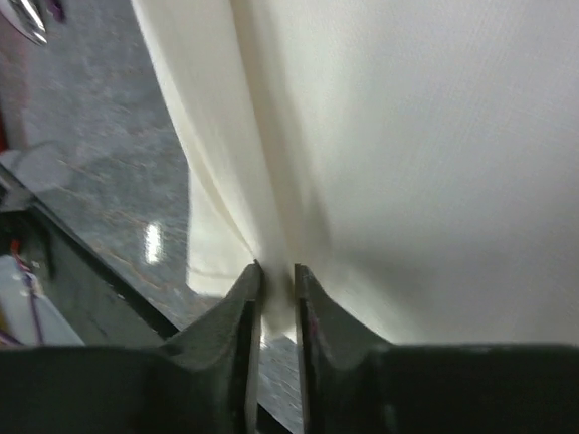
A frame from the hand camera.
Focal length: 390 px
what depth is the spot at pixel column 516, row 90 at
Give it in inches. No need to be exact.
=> 4 inches
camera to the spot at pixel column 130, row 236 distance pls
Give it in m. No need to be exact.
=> 0.27 meters
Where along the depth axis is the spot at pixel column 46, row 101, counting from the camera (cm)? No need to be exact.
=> 30 centimeters
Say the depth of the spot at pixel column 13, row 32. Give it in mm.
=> 299 millimeters
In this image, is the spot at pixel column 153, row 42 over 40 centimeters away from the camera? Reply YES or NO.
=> NO
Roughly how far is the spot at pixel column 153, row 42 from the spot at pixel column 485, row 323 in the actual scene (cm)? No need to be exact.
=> 16 centimeters
